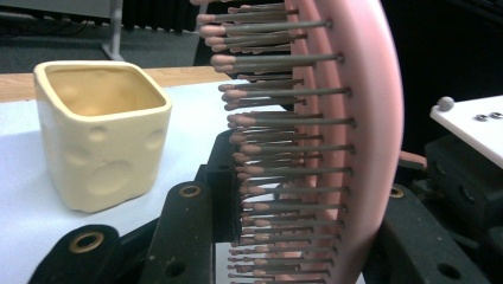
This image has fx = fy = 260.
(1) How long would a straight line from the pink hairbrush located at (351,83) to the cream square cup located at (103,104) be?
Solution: Straight-line distance, the pink hairbrush located at (351,83) to the cream square cup located at (103,104): 25.8 centimeters.
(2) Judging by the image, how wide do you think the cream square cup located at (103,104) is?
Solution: The width across the cream square cup located at (103,104) works out to 9.8 centimeters.
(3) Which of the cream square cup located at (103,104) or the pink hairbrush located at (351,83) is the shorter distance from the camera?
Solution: Of the cream square cup located at (103,104) and the pink hairbrush located at (351,83), the camera is closer to the pink hairbrush.
